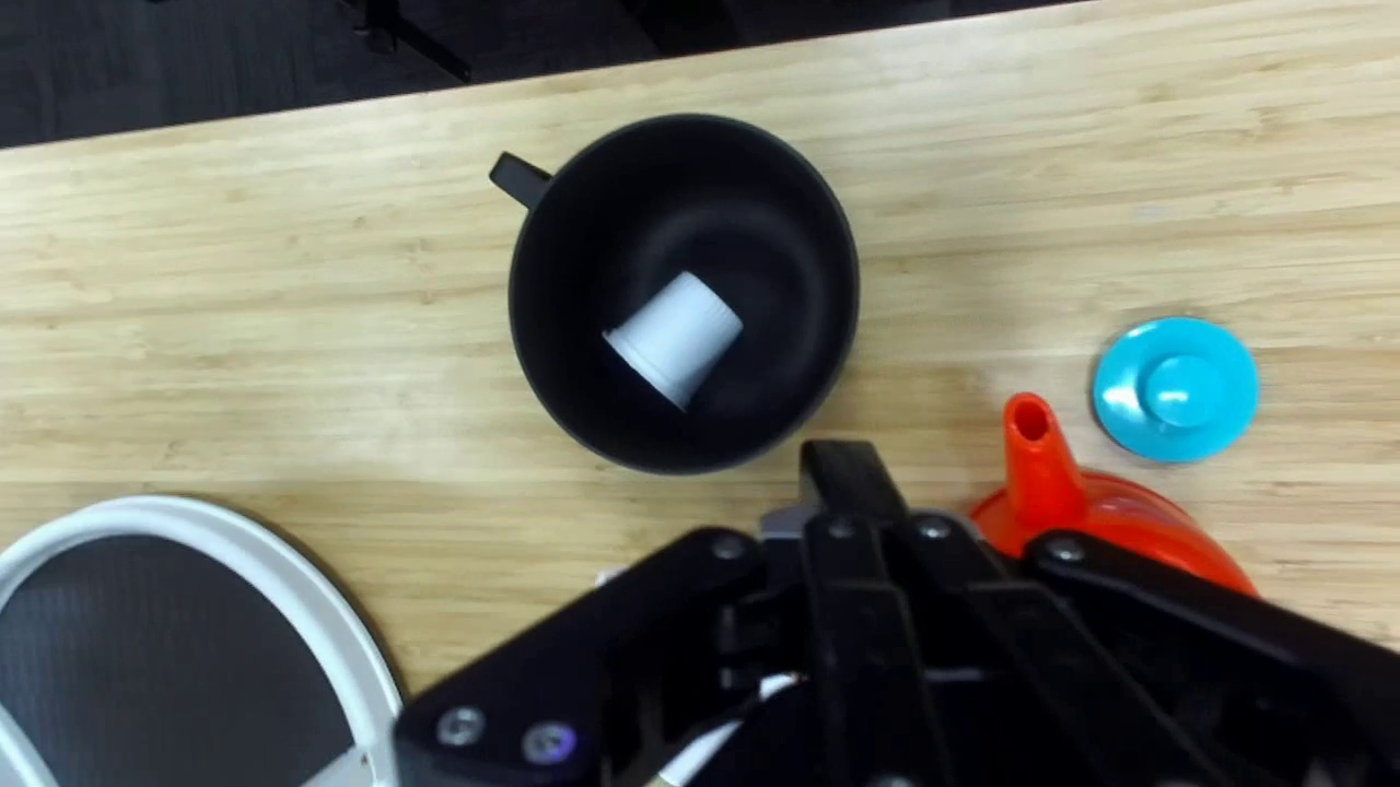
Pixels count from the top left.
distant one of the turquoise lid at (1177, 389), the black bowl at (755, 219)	black bowl
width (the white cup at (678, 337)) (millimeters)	47
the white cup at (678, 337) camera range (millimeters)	332
